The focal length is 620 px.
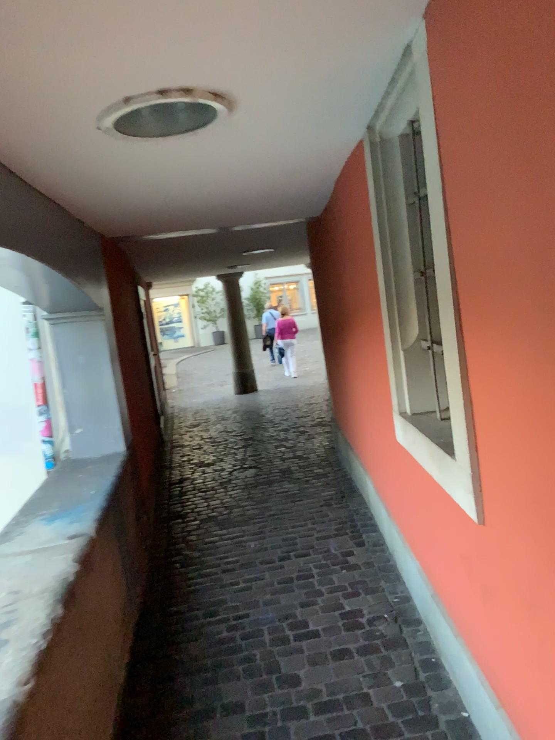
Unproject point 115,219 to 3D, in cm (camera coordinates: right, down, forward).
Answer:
(-87, -77, 336)

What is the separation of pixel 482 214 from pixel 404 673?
1.71 meters

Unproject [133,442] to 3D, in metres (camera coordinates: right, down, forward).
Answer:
(-0.85, 0.48, 3.68)

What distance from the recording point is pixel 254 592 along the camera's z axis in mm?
2984

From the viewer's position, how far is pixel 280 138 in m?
2.21

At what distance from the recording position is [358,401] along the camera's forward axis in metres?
3.64

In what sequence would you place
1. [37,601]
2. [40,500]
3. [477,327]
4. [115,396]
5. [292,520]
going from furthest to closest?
[292,520] > [115,396] > [40,500] > [37,601] > [477,327]

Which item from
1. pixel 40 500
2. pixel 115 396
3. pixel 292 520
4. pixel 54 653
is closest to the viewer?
pixel 54 653

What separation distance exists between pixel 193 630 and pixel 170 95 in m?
2.16

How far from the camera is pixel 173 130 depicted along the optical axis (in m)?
1.89

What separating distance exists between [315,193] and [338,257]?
72 centimetres

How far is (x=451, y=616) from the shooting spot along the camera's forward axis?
80.8 inches

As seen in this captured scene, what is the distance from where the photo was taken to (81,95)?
1507 mm

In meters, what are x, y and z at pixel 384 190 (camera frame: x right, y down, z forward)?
(0.43, -0.67, 2.42)

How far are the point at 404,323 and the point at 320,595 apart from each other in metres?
1.35

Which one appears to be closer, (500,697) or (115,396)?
(500,697)

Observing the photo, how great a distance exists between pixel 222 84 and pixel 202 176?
38.9 inches

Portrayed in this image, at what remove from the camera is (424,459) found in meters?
2.20

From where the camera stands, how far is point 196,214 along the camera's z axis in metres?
3.55

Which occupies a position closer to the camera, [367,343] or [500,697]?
[500,697]

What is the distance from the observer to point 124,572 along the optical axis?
2.69 meters

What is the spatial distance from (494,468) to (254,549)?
2.36 m

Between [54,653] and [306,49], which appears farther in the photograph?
[54,653]
